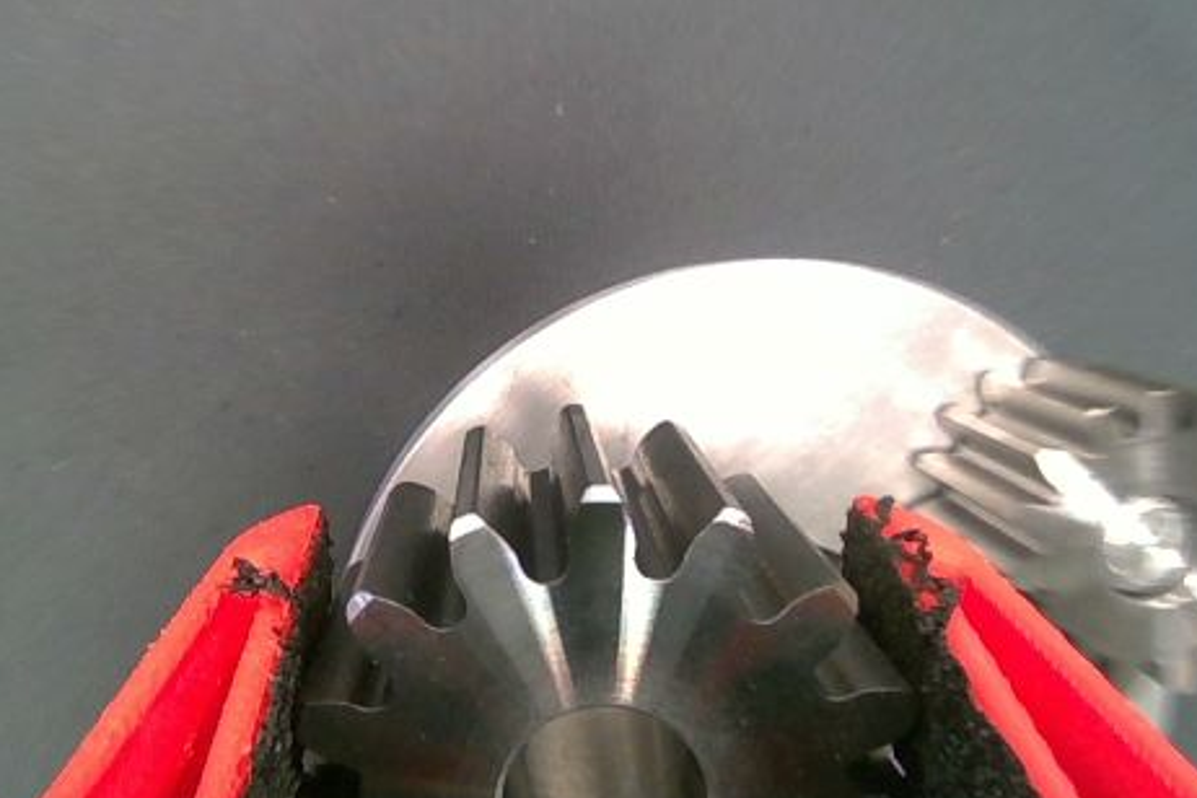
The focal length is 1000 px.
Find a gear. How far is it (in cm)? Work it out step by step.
Pixel: (599, 687)
Endpoints: (317, 658), (882, 658)
Apparent size = 882 - 317 = 565 px
Physical size ≈ 4.7 cm
Depth = focal length * physical size / apparent size = 1000 * 4.7 / 565 = 8.3 cm
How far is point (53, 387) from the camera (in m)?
0.15
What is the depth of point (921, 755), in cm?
7.8
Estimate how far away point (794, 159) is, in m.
0.15
